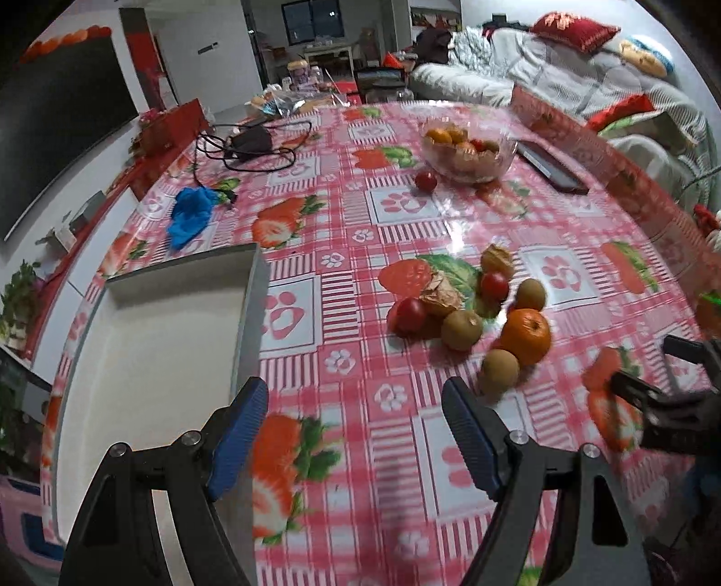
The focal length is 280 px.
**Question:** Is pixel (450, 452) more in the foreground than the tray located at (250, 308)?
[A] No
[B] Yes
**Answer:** B

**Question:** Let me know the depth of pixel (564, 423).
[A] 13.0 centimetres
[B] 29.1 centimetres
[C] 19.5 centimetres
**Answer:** A

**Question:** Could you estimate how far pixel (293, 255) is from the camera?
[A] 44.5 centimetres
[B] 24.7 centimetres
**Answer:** B

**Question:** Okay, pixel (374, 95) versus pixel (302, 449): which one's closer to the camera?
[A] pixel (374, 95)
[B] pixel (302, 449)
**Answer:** B

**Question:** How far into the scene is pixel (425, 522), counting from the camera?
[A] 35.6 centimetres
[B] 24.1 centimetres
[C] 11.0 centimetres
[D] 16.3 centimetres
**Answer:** C

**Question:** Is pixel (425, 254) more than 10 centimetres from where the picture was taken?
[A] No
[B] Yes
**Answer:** B

